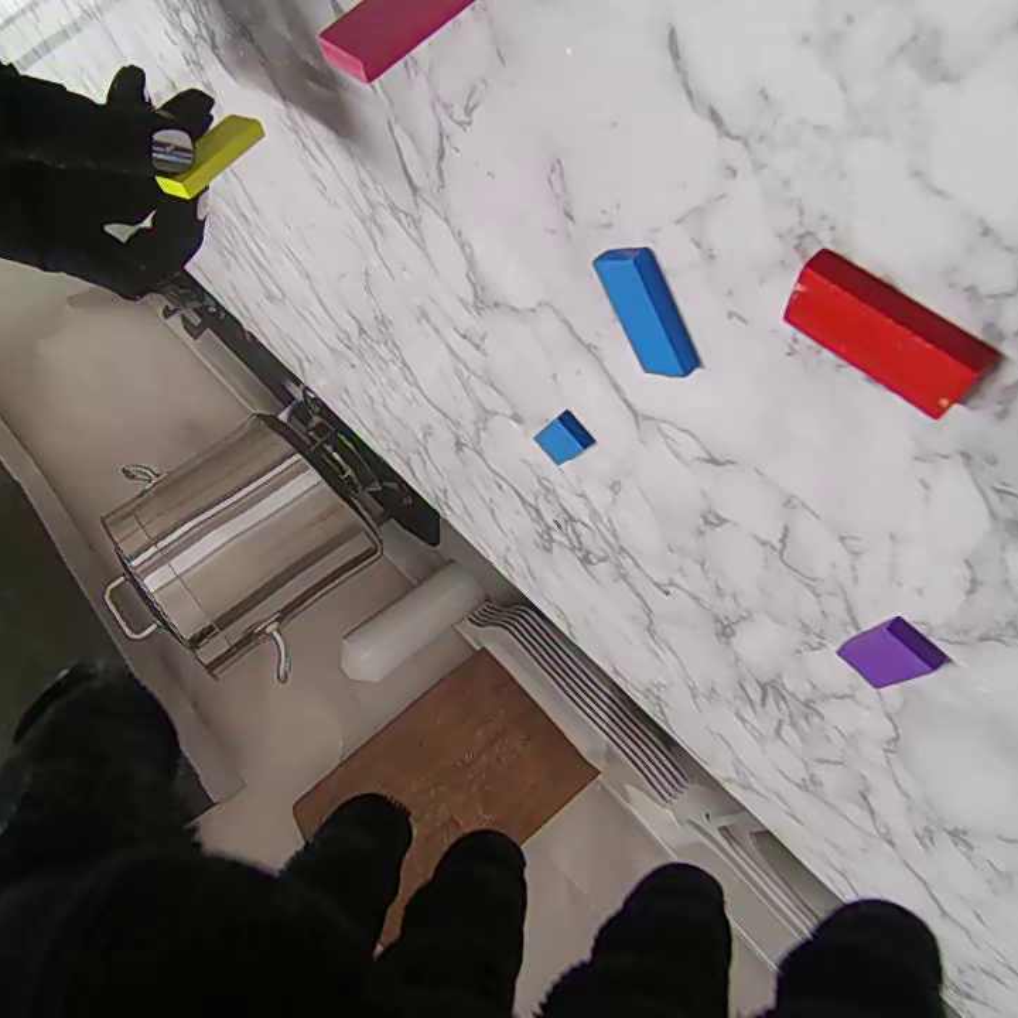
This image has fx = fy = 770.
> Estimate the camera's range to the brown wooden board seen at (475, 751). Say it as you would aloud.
Seventy-two centimetres
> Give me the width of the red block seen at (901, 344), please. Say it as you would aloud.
Two centimetres
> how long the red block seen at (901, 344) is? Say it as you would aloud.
Four centimetres
